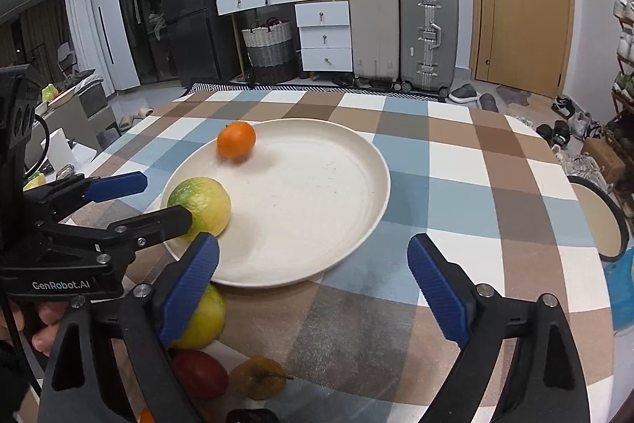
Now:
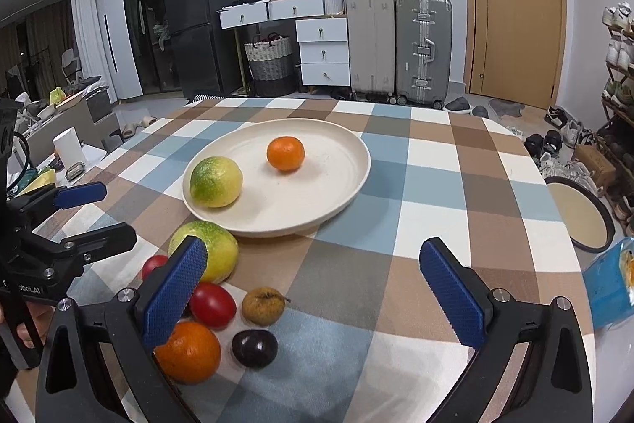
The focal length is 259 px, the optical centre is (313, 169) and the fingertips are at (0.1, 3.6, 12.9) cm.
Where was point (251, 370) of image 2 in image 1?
out of view
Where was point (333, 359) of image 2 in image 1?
out of view
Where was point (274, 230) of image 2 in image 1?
[270, 286]
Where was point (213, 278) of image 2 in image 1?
[197, 344]
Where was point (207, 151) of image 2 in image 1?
[191, 163]
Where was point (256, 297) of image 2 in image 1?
[250, 376]
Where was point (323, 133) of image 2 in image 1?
[328, 137]
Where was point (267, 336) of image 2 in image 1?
[267, 416]
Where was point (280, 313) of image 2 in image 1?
[281, 389]
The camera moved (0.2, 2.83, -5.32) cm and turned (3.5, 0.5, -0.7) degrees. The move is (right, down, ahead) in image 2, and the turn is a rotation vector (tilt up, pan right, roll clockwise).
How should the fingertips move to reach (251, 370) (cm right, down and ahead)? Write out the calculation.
In image 1: out of view, so can't triangulate
Depth ≈ 11.9 cm
Right of the camera ≈ -3.8 cm
Down from the camera ≈ 12.2 cm
From the fingertips = (right, down, depth) - fingertips = (-3.8, 12.2, 11.9) - (0.1, 3.6, 12.9) = (-3.9, 8.6, -1.0) cm
Would the fingertips close on that exact spot? no
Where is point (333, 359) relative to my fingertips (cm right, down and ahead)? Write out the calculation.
In image 1: out of view, so can't triangulate
Depth ≈ 12.4 cm
Right of the camera ≈ 1.2 cm
Down from the camera ≈ 11.4 cm
From the fingertips = (right, down, depth) - fingertips = (1.2, 11.4, 12.4) - (0.1, 3.6, 12.9) = (1.1, 7.8, -0.5) cm
Would the fingertips close on that exact spot? no
